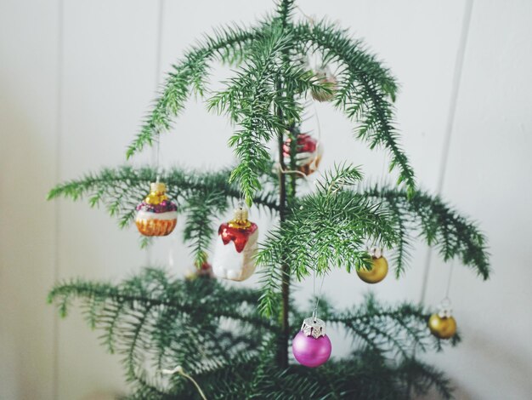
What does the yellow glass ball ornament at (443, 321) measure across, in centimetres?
About 2.5 cm
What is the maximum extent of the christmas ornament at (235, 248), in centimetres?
About 5.6 cm
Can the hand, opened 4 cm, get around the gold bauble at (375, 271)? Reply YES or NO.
YES
